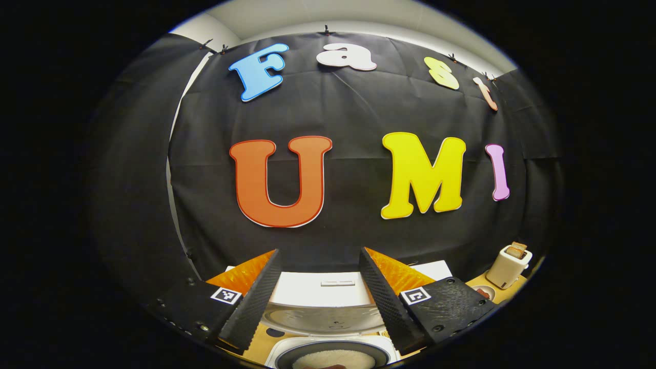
est. distance point column 366, row 195 to point column 345, row 205 (centimetres): 7
point column 311, row 149 z distance from camera (centimetres): 45
distance from camera to point column 338, row 118 (centimetres): 45
point column 366, row 195 camera distance (centimetres): 46
point column 420, row 81 observed depth (centimetres): 42
point column 389, row 214 depth (centimetres): 46
